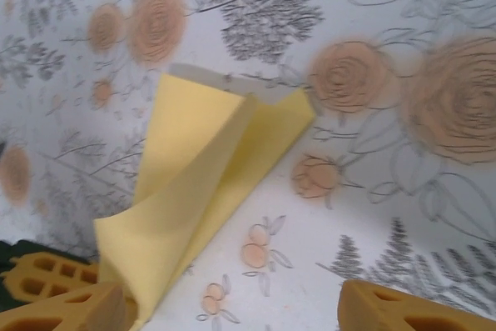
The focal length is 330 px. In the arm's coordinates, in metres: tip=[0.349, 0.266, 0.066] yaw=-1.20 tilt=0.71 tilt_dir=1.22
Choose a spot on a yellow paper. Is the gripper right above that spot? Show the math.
Yellow paper: at (214, 157)
Going straight down, the gripper lands at: (298, 259)
Offset right in the image ≈ -0.018 m
Offset up in the image ≈ 0.041 m
Image right, in the arm's axes = (cos(yaw), sin(yaw)) = (cos(-1.20), sin(-1.20)) = (0.362, -0.932)
Image up, in the arm's axes = (-sin(yaw), cos(yaw)) = (0.932, 0.362)
Move = offset right · image right + offset up · image up = -0.018 · (0.362, -0.932) + 0.041 · (0.932, 0.362) = (0.032, 0.032) m
Goal = tip + move = (0.349, 0.266) + (0.032, 0.032) = (0.381, 0.298) m
Length of the move = √(0.032² + 0.032²) = 0.045 m
Lined up (within 0.02 m)? 0.045 ≥ 0.02, so no
